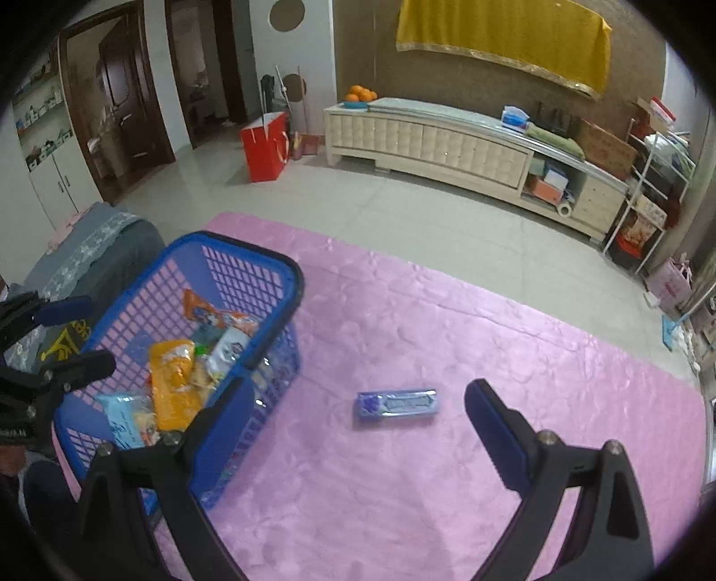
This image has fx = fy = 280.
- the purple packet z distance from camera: 24.6 centimetres
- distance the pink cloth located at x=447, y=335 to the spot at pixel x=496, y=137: 122.5 centimetres
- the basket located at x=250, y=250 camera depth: 22.0 centimetres
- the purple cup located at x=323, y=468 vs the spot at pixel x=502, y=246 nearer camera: Not in frame
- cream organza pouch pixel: Not found
